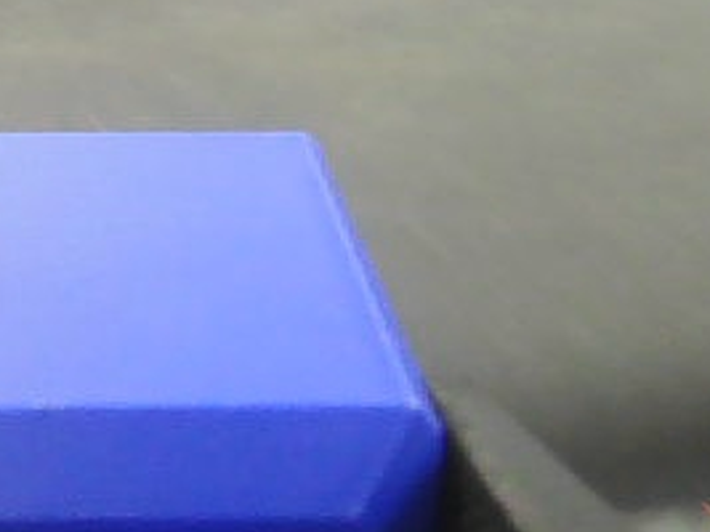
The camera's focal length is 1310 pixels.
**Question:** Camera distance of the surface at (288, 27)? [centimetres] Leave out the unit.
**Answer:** 78.8

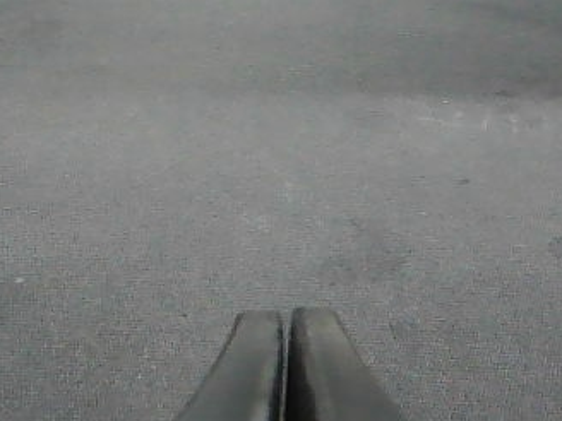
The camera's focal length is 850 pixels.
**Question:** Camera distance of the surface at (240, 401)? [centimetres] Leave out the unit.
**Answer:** 9.1

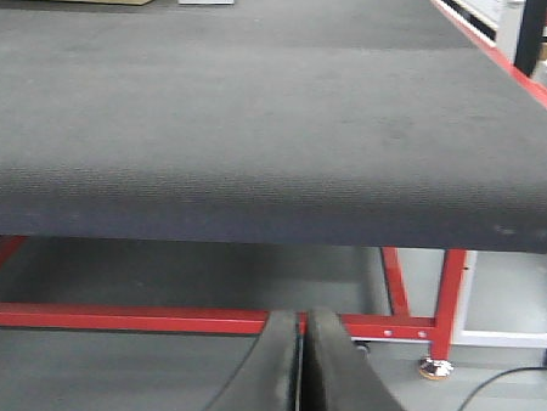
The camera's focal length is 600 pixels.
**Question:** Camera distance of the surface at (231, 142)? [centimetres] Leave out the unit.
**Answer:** 69.3

